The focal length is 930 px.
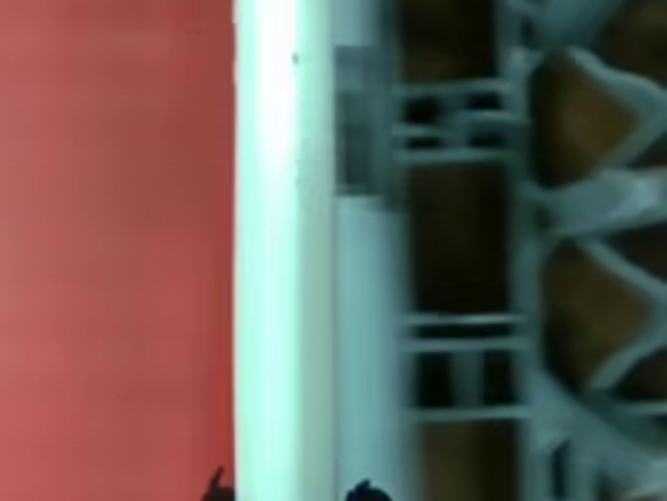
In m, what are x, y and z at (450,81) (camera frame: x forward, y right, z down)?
(0.267, 0.034, -0.049)

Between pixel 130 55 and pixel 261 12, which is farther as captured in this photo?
pixel 130 55

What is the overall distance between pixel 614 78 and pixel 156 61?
0.136 metres

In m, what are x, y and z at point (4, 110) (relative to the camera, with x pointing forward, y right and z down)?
(0.284, -0.103, -0.044)

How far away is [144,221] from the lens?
0.921 feet

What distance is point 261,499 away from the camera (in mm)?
76

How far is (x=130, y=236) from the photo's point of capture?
28.1cm

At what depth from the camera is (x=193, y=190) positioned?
0.280m

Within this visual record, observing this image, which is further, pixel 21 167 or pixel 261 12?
pixel 21 167

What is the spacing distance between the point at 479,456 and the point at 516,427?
0.013m

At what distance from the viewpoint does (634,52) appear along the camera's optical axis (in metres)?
0.265

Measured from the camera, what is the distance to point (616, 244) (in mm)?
264

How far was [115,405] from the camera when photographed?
28.0cm

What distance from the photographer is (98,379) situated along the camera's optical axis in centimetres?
28.0

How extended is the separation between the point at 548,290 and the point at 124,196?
0.420 ft

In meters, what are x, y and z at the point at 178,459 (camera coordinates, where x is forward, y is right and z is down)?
(0.278, -0.046, 0.062)

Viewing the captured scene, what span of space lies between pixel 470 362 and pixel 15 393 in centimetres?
13.7

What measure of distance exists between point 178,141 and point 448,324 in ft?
0.319

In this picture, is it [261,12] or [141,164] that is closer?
[261,12]

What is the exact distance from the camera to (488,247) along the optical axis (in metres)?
0.265
